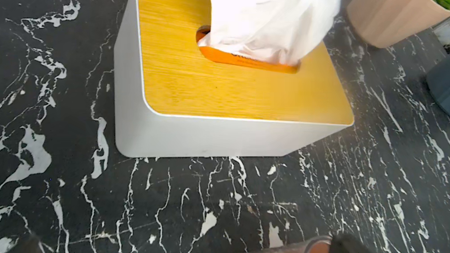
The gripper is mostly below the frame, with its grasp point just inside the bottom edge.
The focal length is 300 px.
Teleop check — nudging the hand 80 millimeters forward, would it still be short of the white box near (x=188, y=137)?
yes
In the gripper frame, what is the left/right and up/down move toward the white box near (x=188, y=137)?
left 1 millimeter and down 60 millimeters
